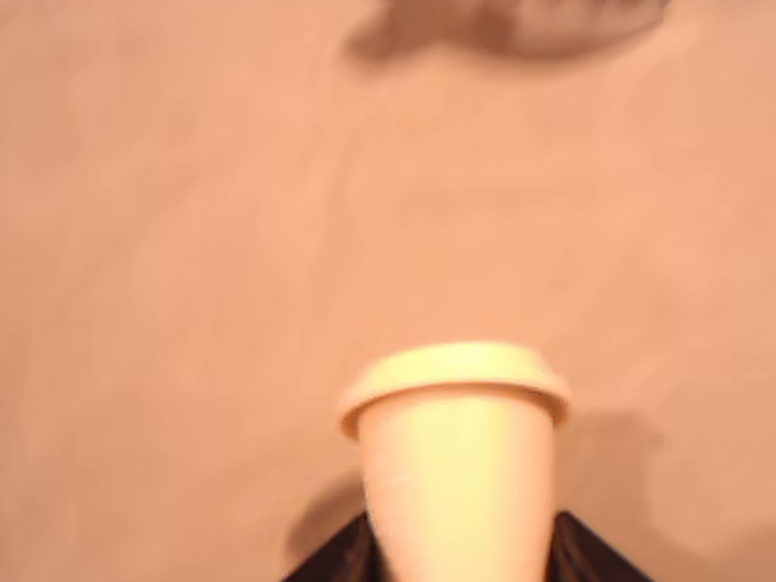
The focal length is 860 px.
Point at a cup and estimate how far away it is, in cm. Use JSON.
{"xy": [454, 420], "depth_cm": 12.0}
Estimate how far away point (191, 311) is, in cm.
18.1
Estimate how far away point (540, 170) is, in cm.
21.7
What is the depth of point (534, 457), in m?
0.12
